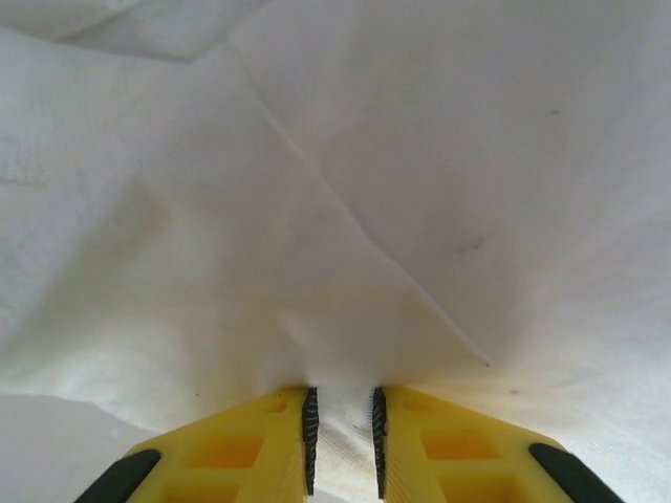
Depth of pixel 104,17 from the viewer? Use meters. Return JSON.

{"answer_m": 0.061}

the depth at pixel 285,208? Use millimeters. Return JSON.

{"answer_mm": 77}

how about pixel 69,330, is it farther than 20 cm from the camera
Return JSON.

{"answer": false}

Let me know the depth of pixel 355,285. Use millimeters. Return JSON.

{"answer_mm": 83}

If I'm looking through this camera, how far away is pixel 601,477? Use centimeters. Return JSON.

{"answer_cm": 9.5}

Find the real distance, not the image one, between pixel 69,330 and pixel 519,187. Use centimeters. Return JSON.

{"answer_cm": 9.8}

